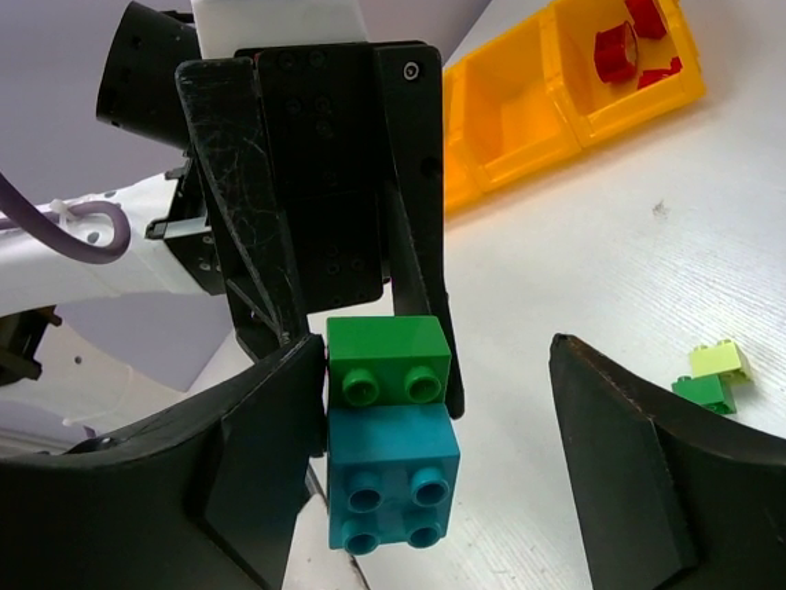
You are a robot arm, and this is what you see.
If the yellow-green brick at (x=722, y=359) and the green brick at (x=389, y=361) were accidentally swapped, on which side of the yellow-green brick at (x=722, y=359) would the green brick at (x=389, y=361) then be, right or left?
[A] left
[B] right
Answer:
B
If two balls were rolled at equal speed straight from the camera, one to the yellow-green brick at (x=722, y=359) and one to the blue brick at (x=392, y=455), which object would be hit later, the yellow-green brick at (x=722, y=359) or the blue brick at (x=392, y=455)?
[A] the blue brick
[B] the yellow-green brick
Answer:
B
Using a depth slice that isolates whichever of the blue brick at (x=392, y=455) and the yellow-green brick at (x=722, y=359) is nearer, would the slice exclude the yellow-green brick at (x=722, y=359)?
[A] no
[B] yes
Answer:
B
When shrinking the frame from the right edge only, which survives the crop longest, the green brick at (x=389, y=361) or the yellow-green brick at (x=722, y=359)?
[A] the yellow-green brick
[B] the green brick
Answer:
B
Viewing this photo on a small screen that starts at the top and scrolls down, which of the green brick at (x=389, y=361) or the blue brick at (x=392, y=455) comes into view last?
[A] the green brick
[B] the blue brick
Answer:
B
